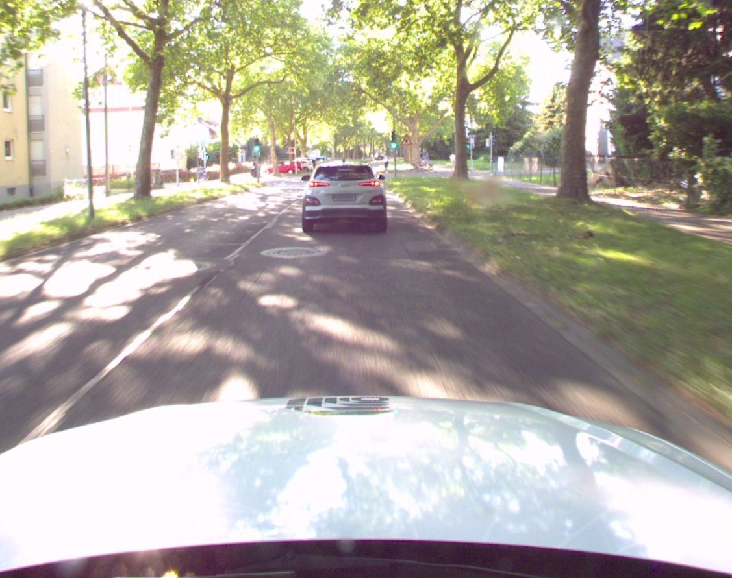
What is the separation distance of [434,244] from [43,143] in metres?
33.3

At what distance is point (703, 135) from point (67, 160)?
117 ft

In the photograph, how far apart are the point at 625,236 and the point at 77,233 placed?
10715 mm

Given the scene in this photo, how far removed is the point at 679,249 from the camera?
9353 millimetres

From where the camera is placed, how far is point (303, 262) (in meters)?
9.63

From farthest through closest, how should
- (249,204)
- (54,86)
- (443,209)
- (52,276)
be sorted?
(54,86), (249,204), (443,209), (52,276)

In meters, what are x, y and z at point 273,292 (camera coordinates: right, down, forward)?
(-1.10, 0.02, 7.45)

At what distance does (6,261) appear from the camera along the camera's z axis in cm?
1007

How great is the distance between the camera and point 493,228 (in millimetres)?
12082

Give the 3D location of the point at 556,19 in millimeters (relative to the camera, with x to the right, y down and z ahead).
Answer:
(7756, -10765, 24467)

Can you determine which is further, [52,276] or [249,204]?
[249,204]

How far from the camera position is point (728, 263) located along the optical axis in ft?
26.6

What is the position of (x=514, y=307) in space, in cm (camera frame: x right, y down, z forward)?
(148, 14, 665)

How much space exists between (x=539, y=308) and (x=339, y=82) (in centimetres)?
5245

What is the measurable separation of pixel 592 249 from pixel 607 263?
1.44 meters

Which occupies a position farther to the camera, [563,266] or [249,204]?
[249,204]

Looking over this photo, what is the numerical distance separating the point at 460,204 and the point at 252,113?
46.3 meters

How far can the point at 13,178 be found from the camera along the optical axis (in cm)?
3486

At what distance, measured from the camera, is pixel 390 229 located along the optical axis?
44.8 feet

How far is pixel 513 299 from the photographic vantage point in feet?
22.8

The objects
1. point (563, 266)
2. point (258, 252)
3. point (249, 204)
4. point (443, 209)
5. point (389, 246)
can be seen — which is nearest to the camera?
point (563, 266)

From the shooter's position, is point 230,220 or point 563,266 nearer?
point 563,266

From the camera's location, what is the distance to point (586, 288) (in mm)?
6769
